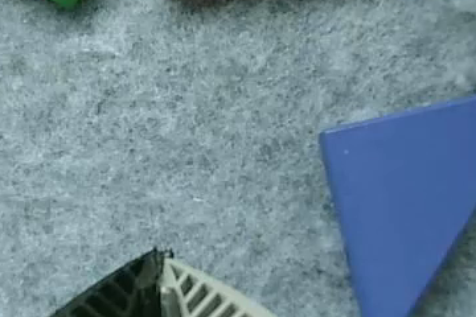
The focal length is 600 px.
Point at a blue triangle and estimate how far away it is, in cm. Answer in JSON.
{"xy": [411, 173], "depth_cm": 11.8}
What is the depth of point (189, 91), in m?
0.137
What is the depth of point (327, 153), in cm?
12.2
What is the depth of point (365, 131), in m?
0.120
